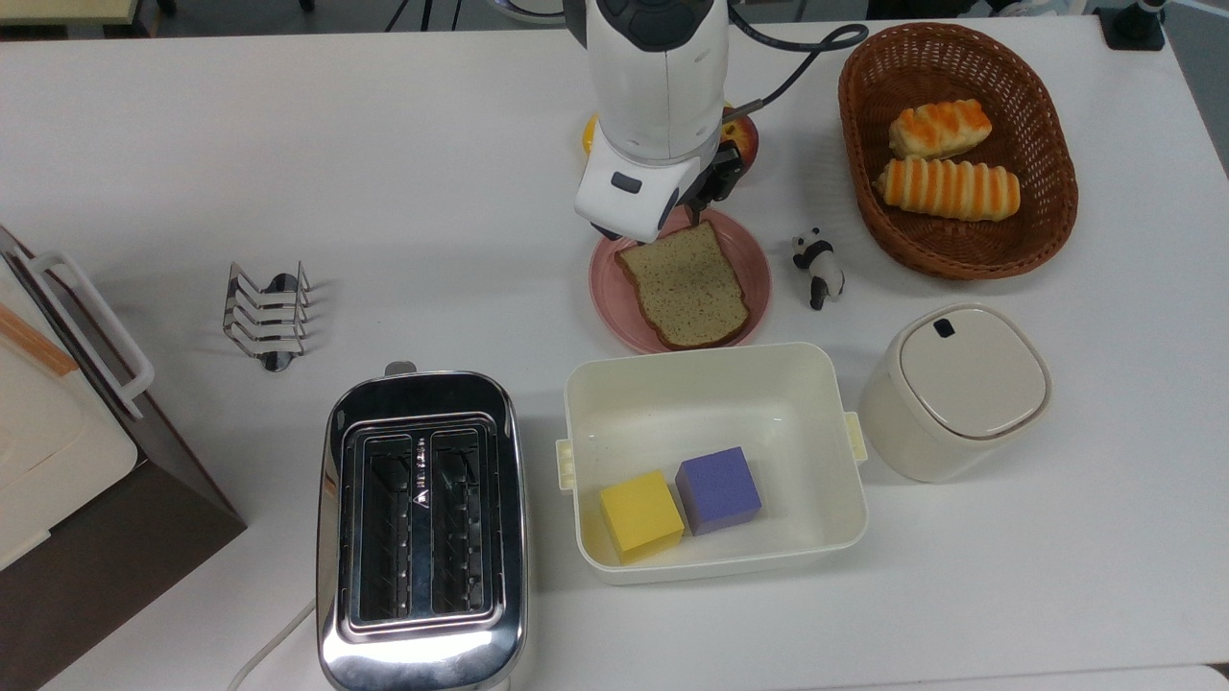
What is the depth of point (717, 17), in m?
0.476
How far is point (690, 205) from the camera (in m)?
0.744
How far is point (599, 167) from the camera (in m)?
0.601
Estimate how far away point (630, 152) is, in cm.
58.1
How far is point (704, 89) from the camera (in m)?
0.514
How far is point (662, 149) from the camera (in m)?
0.571
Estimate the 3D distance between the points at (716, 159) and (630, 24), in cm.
25.8
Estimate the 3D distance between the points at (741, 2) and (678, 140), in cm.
10.1
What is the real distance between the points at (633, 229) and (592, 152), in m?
0.062
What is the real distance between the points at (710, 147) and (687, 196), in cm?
7.4
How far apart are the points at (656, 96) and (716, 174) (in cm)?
23.6
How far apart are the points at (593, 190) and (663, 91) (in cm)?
11.8
